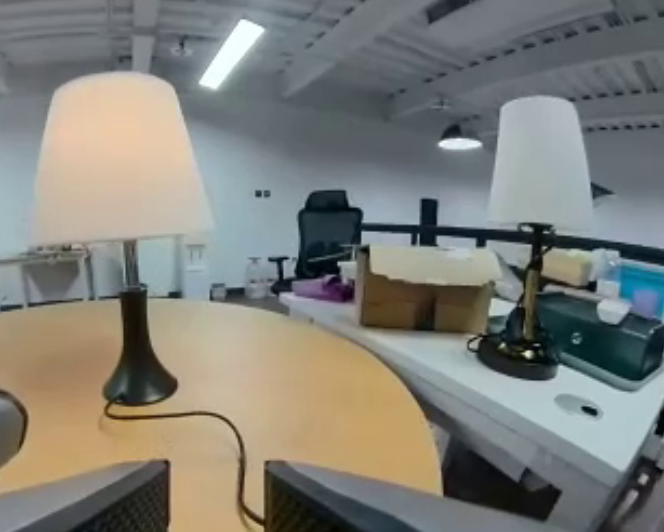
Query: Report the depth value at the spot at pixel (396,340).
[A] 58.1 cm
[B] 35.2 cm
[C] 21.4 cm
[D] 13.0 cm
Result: [A]
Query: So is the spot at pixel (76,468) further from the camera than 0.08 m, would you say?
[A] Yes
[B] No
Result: [A]
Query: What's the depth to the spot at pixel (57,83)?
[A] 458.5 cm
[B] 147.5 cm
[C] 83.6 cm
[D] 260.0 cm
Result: [D]
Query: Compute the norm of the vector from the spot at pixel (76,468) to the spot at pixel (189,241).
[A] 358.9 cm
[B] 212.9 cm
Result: [A]
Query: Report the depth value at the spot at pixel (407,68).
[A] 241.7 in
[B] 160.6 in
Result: [B]
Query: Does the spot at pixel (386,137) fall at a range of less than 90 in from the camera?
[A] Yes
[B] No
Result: [B]
